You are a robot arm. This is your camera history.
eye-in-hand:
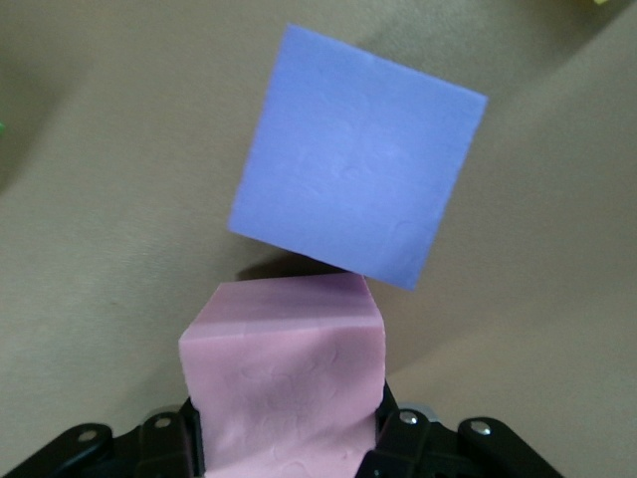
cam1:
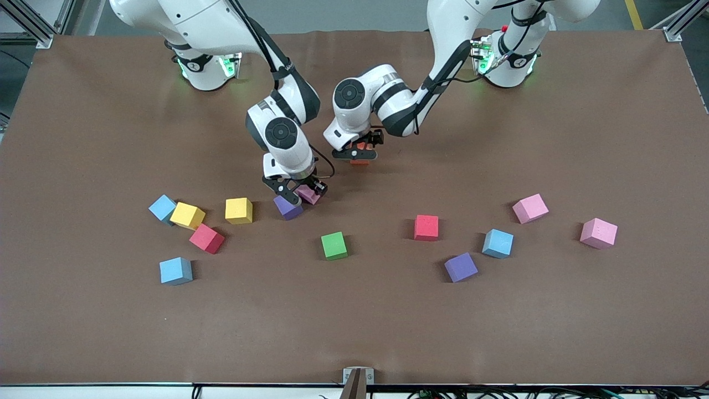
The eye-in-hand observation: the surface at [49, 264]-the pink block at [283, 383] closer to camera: pink block at [283, 383]
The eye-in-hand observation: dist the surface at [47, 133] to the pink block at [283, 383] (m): 0.15
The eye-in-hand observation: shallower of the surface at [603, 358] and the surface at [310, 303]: surface at [310, 303]
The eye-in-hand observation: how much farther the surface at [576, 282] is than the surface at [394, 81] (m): 0.07
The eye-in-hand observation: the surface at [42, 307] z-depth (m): 0.18
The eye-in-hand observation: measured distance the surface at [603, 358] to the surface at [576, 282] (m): 0.04
